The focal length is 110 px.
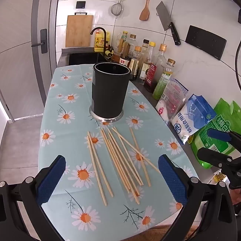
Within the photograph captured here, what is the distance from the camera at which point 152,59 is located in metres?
0.492

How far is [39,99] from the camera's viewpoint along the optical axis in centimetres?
120.8

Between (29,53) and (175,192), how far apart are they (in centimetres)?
143.5

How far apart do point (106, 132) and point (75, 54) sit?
993 mm

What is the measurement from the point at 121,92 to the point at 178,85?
213 mm

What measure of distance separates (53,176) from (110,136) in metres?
0.256

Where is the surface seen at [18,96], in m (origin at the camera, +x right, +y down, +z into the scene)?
(-1.312, -0.334, 1.018)

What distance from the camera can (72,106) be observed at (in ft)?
1.289

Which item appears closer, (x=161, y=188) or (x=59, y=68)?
(x=161, y=188)

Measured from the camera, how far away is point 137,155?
30.5 cm

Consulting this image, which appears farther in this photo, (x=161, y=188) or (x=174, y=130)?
(x=174, y=130)

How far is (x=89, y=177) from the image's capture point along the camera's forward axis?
235 mm

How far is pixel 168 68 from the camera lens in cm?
42.3

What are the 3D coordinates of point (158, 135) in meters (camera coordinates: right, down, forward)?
(0.128, 0.049, 0.370)

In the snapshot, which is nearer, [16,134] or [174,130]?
[174,130]

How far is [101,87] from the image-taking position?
0.293m

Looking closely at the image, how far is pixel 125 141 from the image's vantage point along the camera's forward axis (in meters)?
0.329
